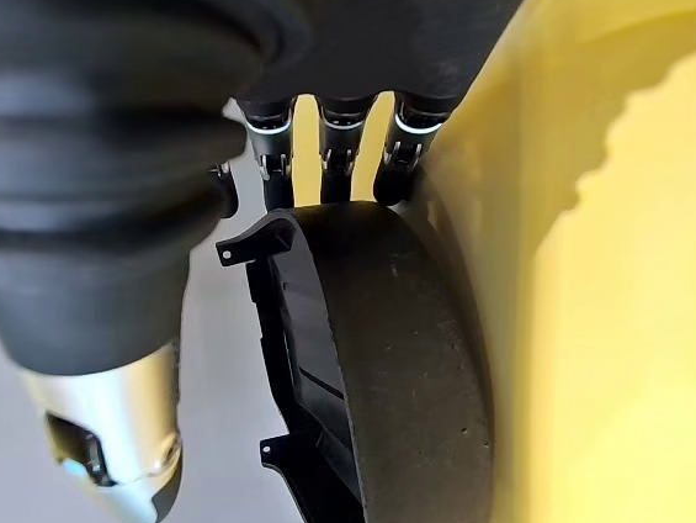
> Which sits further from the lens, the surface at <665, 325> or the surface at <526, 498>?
surface at <526, 498>
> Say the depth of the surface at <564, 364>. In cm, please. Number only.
11.4
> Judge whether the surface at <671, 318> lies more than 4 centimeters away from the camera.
Yes.
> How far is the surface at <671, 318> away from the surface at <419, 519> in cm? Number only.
7.8
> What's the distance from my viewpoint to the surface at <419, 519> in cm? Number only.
10.4
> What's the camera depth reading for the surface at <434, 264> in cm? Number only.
13.1
